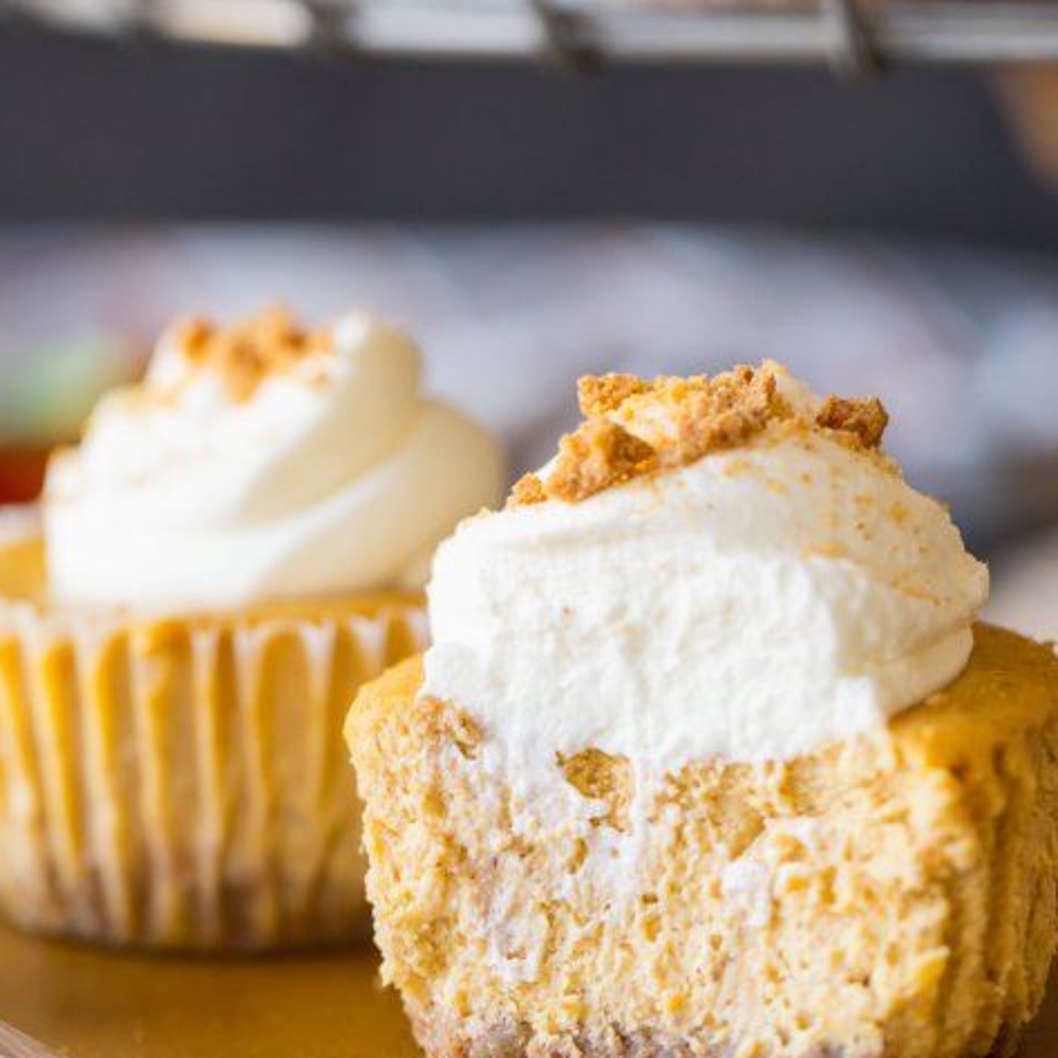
The longest side of the whipped cream swirl at pixel 705,605 is approximately 5 cm.
The fluted paper liner appears at a camera distance of 37 cm.
The whipped cream swirl at pixel 705,605 has a depth from the camera of 30 cm.
